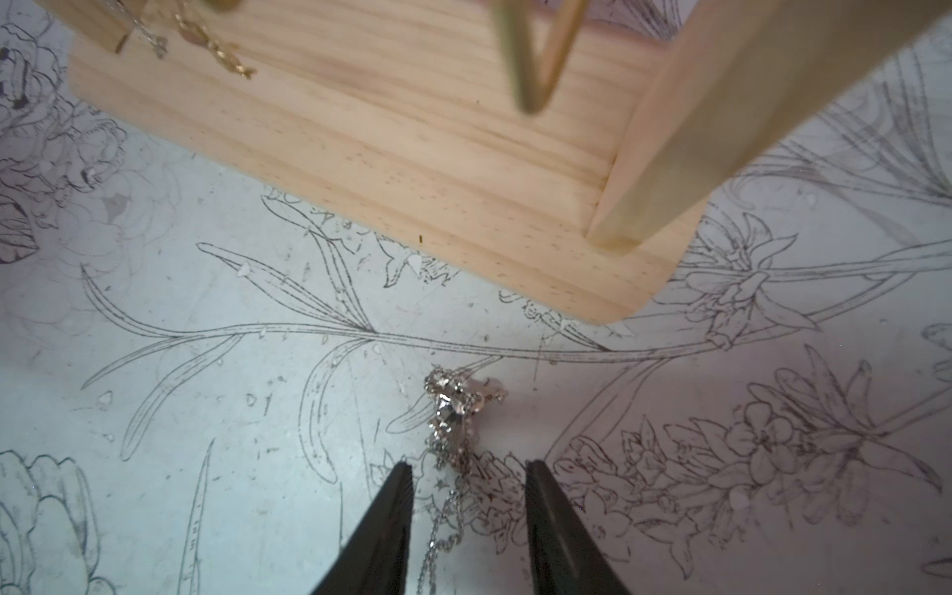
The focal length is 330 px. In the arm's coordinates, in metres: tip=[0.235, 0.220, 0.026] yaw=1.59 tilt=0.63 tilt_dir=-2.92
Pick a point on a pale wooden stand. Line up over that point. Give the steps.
Pale wooden stand: at (375, 118)
Going straight down, the gripper lands at: (477, 460)
Offset right in the picture ~ -0.038 m
Offset up in the picture ~ 0.115 m
Picture right, in the arm's axes = (cos(yaw), sin(yaw)) = (cos(1.59), sin(1.59)) = (-0.019, 1.000)
Picture up, in the arm's axes = (-sin(yaw), cos(yaw)) = (-1.000, -0.019)
Move = offset right * picture right + offset up * picture up = -0.038 * (-0.019, 1.000) + 0.115 * (-1.000, -0.019) = (-0.114, -0.040) m
Goal = tip + move = (0.235, 0.220) + (-0.114, -0.040) = (0.121, 0.180) m
Distance to move = sqrt((-0.114)**2 + (-0.040)**2) = 0.121 m
Lined up already (within 0.02 m)? 0.121 >= 0.02, so no
